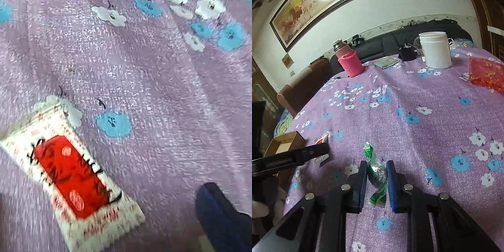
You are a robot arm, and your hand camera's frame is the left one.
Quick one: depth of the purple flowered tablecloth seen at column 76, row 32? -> 7.2 in
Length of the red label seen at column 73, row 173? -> 1.7 in
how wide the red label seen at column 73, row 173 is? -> 0.8 in
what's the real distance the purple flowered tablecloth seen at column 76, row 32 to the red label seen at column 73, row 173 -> 4.1 in
